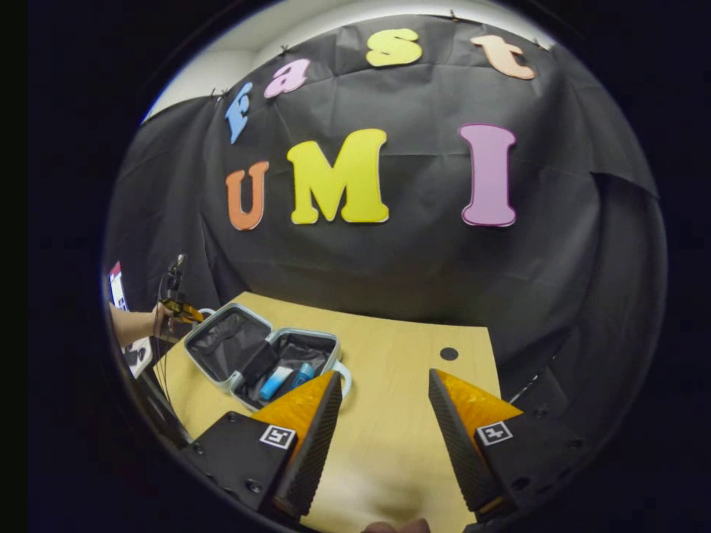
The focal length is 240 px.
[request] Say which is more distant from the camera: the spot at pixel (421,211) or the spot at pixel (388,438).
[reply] The spot at pixel (421,211).
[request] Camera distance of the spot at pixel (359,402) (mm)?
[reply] 506 mm.
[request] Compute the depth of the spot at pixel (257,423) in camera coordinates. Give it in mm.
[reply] 72 mm.
